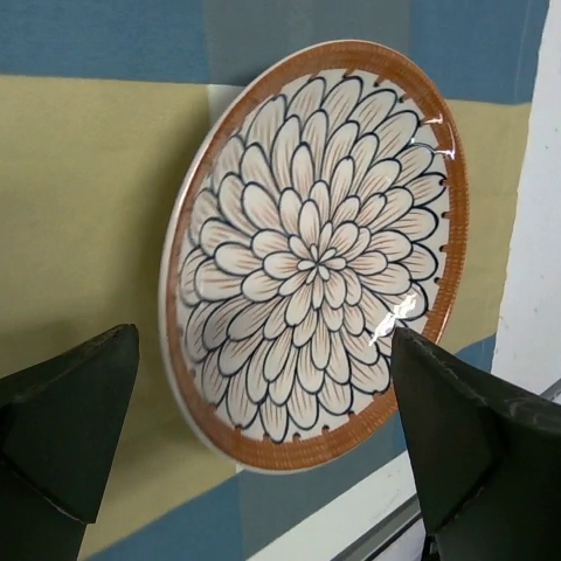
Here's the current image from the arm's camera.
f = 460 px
Looking down the gripper's axis, the fingertips are behind the plate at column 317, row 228 by 9.2 cm.
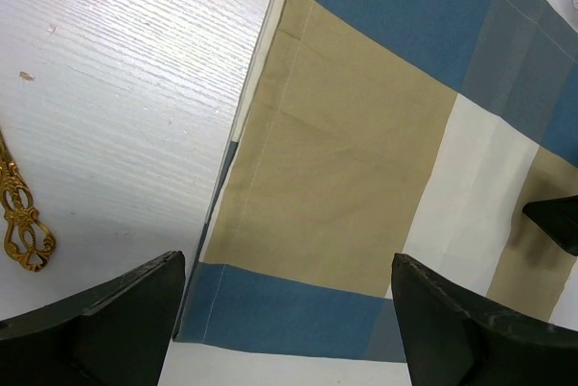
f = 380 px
Looking down the gripper's axis, the fingertips are behind the gold fork by 5.8 cm.
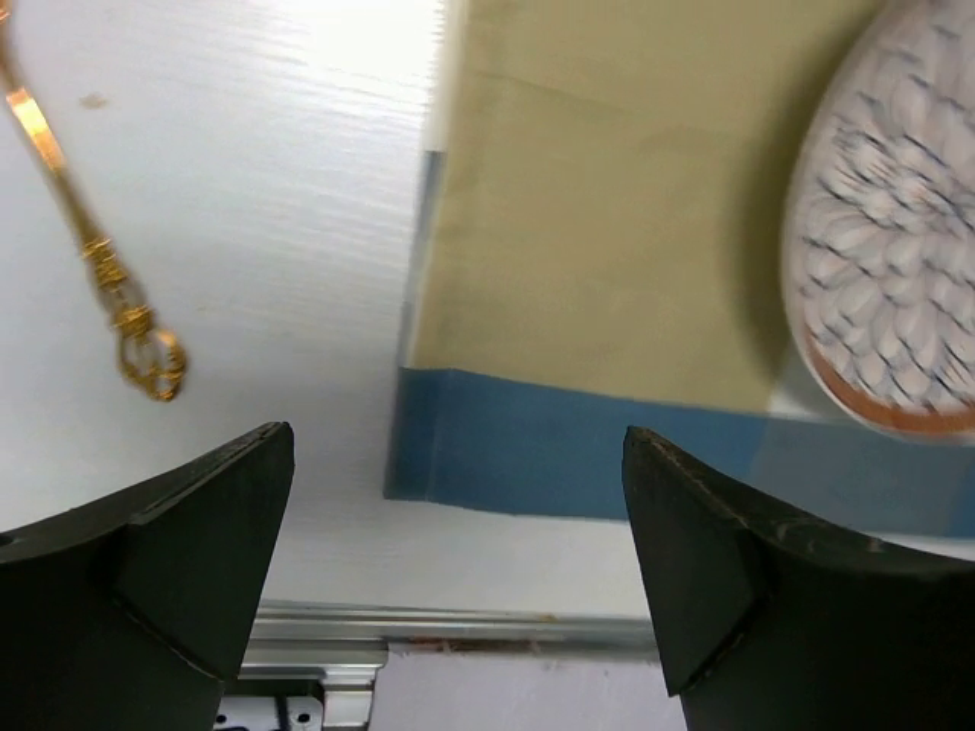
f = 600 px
Looking down the gripper's axis, the fingertips are behind the gold fork by 7.3 cm.
